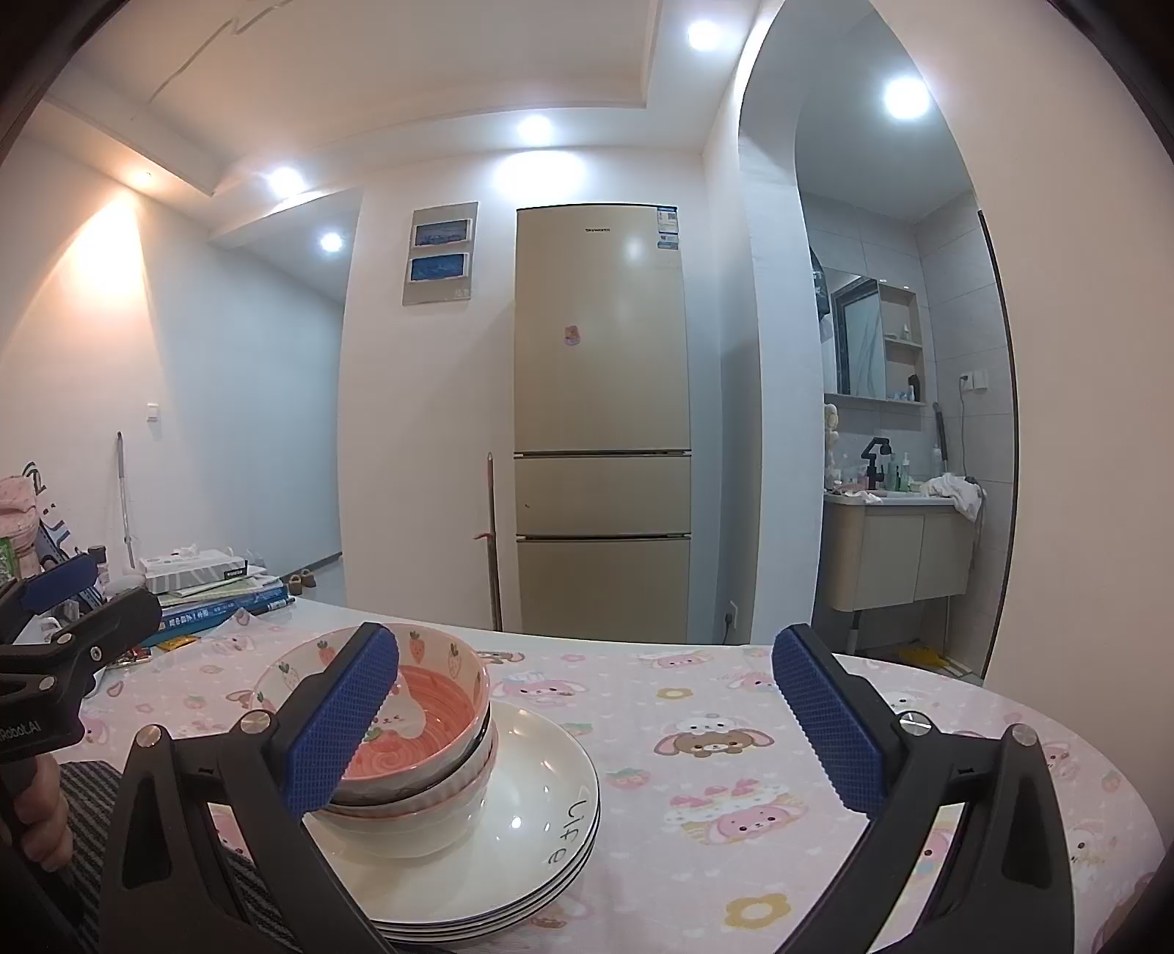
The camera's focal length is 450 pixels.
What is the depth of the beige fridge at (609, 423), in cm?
131.6
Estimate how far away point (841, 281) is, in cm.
173.8
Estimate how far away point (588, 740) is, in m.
0.33
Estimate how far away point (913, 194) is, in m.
1.42
